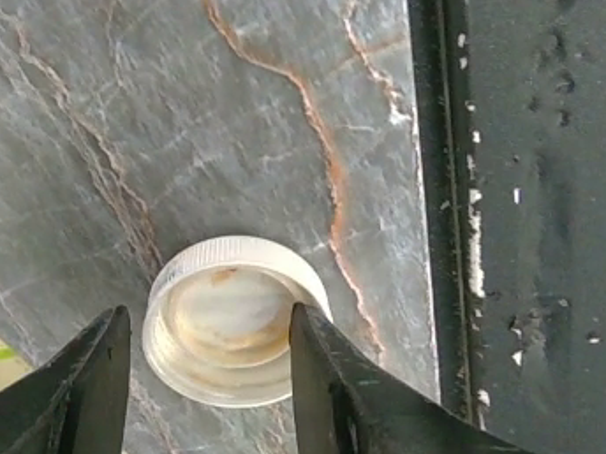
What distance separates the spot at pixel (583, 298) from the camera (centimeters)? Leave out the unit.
15.2

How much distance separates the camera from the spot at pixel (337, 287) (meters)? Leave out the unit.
0.153

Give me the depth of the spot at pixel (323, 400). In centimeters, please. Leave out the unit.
10.3

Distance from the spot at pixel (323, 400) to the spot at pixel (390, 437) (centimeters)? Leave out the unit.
2.3

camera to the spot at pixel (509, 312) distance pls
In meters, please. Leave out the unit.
0.155

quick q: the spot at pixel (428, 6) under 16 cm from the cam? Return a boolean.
true

